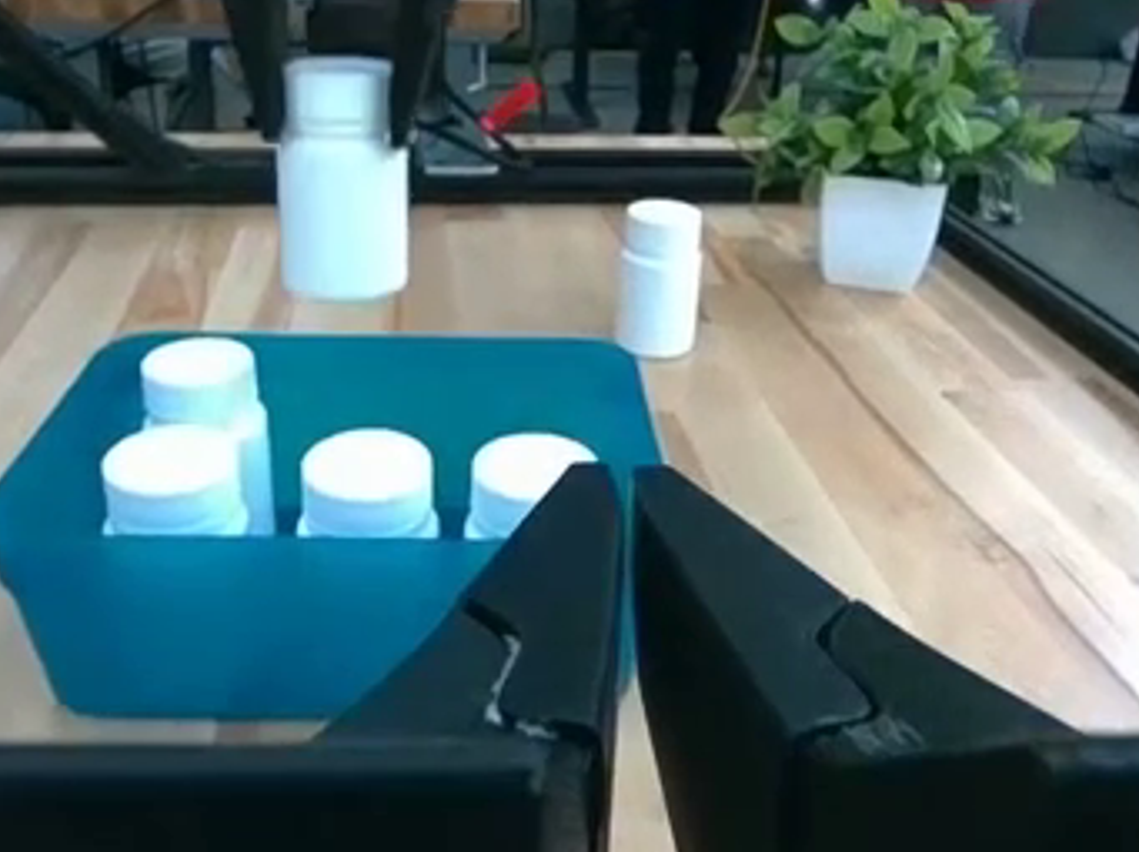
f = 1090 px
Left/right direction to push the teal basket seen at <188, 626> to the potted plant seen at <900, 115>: right.
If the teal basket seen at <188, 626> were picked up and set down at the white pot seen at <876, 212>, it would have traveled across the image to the right.
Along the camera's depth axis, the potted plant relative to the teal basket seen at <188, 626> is farther.
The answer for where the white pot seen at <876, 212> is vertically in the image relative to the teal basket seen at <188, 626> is up.
